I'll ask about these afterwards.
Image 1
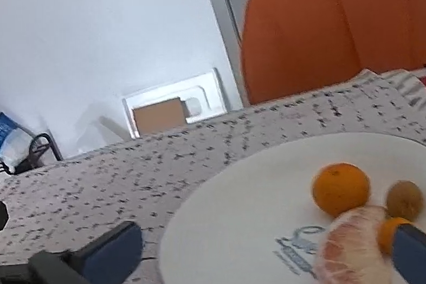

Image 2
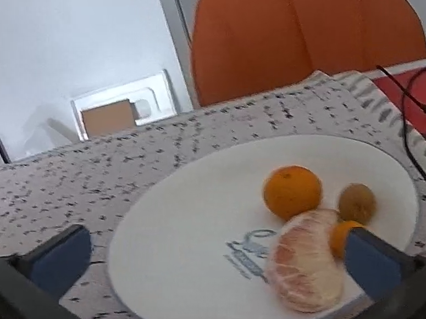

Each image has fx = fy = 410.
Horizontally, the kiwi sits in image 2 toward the right.
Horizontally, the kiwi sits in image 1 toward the right.
